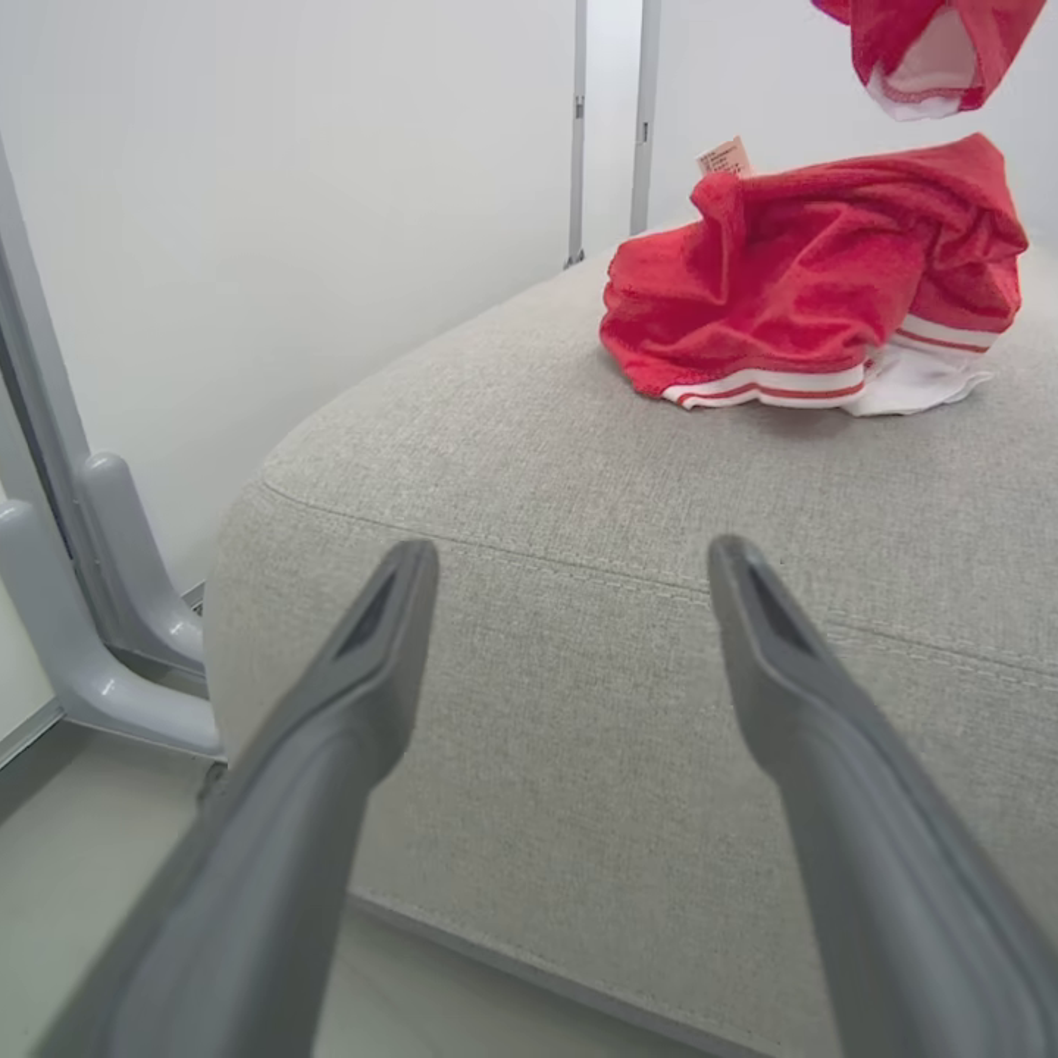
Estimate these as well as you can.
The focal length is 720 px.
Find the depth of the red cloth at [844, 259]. Estimated at 301mm.
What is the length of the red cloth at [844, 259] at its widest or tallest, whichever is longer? around 185mm
